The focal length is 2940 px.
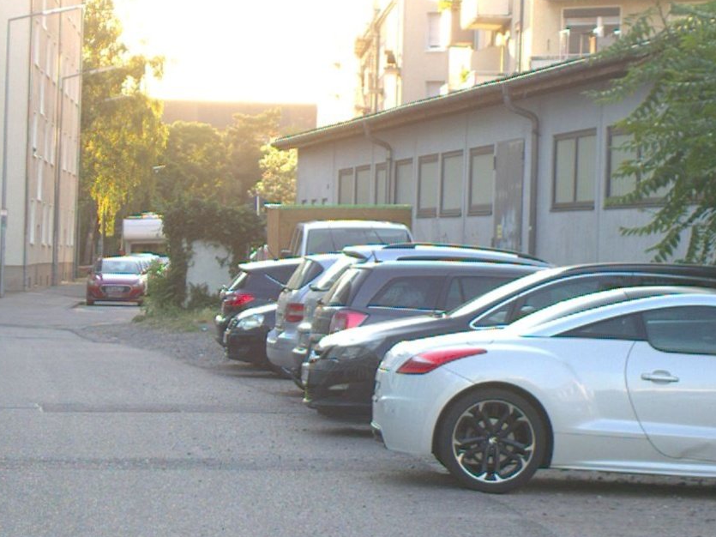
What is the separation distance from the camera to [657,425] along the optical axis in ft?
61.3

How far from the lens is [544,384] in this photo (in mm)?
18914

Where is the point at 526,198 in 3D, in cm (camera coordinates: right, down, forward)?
(246, -102, 4319)

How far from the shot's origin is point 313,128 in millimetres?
63757

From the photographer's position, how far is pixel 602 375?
61.4 ft

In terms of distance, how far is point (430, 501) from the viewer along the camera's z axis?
57.2ft

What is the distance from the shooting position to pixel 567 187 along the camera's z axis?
1595 inches

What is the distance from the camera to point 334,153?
63.2 meters

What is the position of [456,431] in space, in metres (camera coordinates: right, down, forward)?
(0.63, 1.03, 18.76)

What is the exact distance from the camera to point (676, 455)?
61.4 feet

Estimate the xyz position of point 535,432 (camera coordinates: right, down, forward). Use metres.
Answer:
(1.13, 1.04, 18.74)

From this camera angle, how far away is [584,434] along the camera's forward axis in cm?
1866
